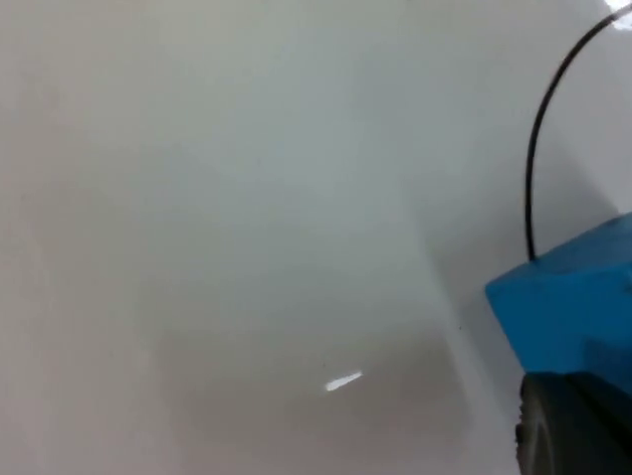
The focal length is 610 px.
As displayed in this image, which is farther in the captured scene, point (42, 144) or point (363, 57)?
point (363, 57)

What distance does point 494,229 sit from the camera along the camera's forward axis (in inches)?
6.31

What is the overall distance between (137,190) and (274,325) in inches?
1.71

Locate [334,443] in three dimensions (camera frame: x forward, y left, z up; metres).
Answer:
(0.140, -0.004, -0.047)

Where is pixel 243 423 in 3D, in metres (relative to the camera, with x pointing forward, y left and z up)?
(0.136, 0.016, -0.041)

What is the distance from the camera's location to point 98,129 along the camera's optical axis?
14.0cm

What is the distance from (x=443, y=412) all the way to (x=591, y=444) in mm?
60

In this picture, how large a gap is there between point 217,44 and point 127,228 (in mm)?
50

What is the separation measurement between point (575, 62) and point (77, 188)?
0.14 m

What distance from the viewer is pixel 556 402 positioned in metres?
0.10

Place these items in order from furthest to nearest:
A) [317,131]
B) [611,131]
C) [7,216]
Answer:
[611,131], [317,131], [7,216]

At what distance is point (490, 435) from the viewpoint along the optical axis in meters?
0.15

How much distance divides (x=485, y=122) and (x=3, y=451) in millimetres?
137

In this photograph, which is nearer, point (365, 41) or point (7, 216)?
point (7, 216)

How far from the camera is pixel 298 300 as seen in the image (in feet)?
0.47

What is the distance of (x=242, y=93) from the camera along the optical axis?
0.15 meters

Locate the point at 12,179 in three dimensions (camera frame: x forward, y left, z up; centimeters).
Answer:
(13.4, 6.5, 1.2)

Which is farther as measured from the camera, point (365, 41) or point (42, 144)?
point (365, 41)

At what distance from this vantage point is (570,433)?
0.09 meters

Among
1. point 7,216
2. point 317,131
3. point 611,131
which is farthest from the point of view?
point 611,131

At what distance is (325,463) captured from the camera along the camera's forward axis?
0.14m

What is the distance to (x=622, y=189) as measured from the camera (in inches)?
6.80

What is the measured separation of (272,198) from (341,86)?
1.38 inches
